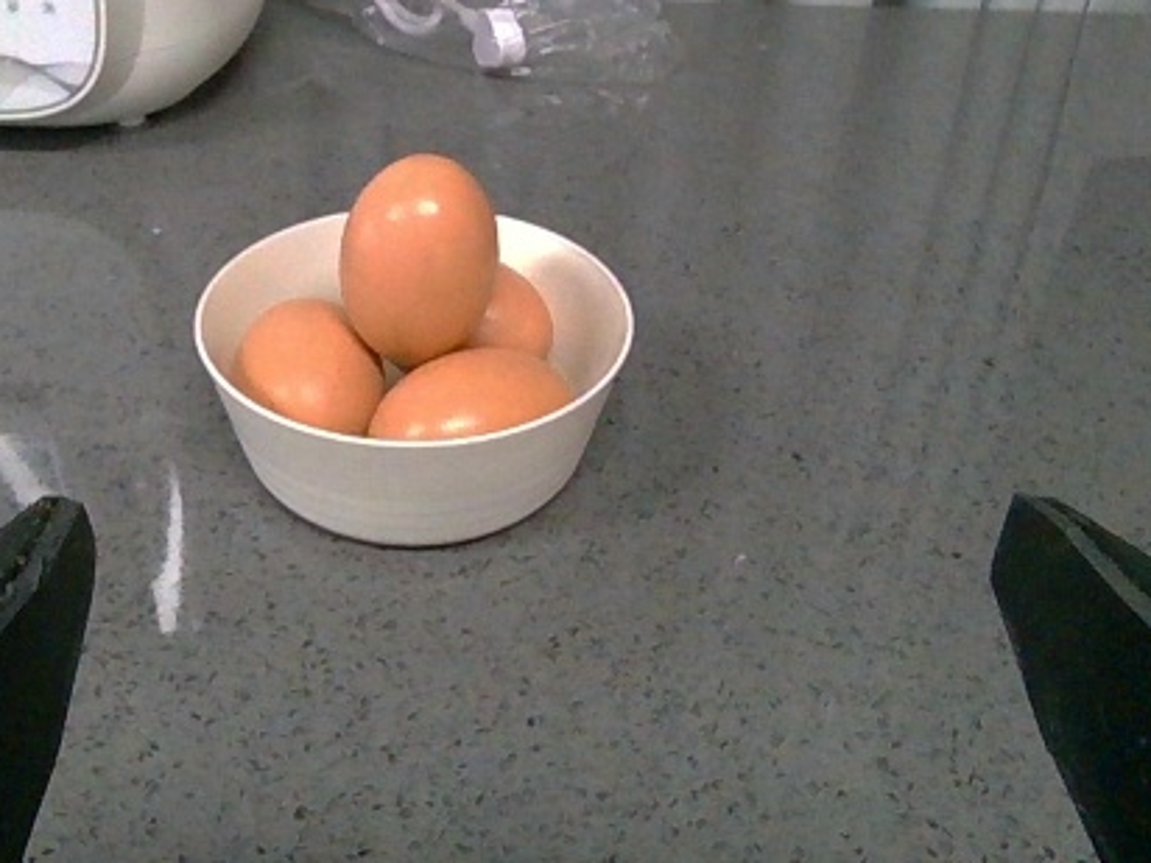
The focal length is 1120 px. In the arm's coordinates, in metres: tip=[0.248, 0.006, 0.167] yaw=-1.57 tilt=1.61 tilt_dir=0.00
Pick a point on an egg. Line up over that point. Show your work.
Egg: pixel (423, 255)
Going straight down, the gripper lands: below the picture
Gap right in the picture ~ -0.012 m
Gap up in the picture ~ 0.176 m
Picture right, in the arm's axes = (cos(yaw), sin(yaw)) = (cos(-1.57), sin(-1.57)) = (0.001, -1.000)
Picture up, in the arm's axes = (-sin(yaw), cos(yaw)) = (1.000, 0.001)
Move = gap right * picture right + gap up * picture up = -0.012 * (0.001, -1.000) + 0.176 * (1.000, 0.001) = (0.176, 0.012) m
Goal = tip + move = (0.248, 0.006) + (0.176, 0.012) = (0.424, 0.018) m
Distance to move = sqrt(0.176**2 + 0.012**2) = 0.176 m
Lined up before the move (within 0.02 m)? 0.176 >= 0.02, so no
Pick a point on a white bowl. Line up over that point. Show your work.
White bowl: pixel (417, 484)
Going straight down, the gripper lands: below the picture
Gap right in the picture ~ -0.014 m
Gap up in the picture ~ 0.136 m
Picture right, in the arm's axes = (cos(yaw), sin(yaw)) = (cos(-1.57), sin(-1.57)) = (0.001, -1.000)
Picture up, in the arm's axes = (-sin(yaw), cos(yaw)) = (1.000, 0.001)
Move = gap right * picture right + gap up * picture up = -0.014 * (0.001, -1.000) + 0.136 * (1.000, 0.001) = (0.136, 0.014) m
Goal = tip + move = (0.248, 0.006) + (0.136, 0.014) = (0.384, 0.020) m
Distance to move = sqrt(0.136**2 + 0.014**2) = 0.137 m
Lined up before the move (within 0.02 m)? 0.137 >= 0.02, so no
